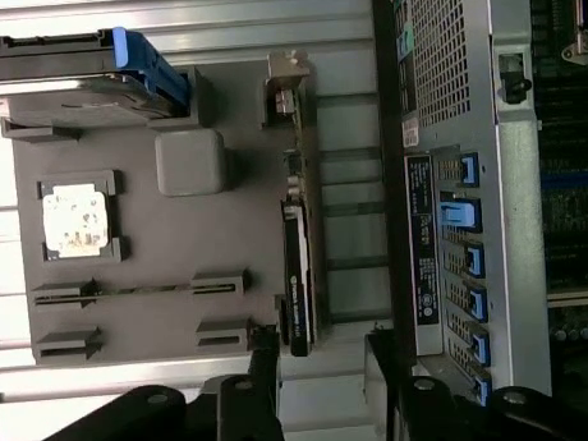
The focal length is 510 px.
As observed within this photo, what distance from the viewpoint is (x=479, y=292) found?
8.89 inches

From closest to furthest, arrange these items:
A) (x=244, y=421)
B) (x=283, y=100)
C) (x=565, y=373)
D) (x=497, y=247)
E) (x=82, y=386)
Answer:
(x=244, y=421) → (x=497, y=247) → (x=283, y=100) → (x=565, y=373) → (x=82, y=386)

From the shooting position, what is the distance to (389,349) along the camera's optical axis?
13.6cm

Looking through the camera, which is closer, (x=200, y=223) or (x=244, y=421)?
(x=244, y=421)

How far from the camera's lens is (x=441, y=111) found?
26.4 centimetres

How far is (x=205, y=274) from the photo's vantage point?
14.16 inches

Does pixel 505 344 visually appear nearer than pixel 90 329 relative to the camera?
Yes

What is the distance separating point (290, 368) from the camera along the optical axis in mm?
381

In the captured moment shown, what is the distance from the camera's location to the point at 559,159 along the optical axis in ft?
1.146

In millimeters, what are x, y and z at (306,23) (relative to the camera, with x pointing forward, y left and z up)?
(358, -9, 143)

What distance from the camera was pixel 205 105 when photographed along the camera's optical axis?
0.339m

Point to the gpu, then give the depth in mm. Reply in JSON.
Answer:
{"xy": [297, 276], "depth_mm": 292}

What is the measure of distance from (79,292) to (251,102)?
0.175 metres

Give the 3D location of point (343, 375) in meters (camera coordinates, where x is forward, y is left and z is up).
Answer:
(0.381, -0.037, -0.115)

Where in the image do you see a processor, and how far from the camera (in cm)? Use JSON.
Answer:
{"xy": [78, 220], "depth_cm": 34.5}

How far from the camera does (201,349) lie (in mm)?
351

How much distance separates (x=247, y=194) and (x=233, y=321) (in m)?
0.091

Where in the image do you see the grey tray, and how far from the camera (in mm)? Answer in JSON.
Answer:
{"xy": [182, 249], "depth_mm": 364}

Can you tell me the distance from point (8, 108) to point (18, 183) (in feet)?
0.428

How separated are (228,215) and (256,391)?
0.266m
